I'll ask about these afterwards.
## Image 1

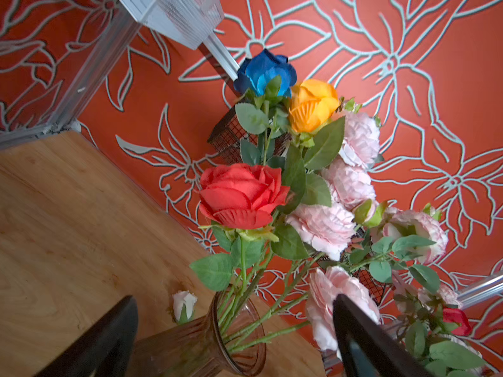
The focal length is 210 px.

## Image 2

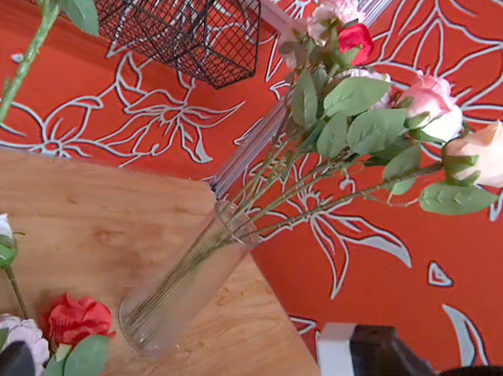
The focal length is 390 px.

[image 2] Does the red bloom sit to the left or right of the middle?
right

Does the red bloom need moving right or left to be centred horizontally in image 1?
left

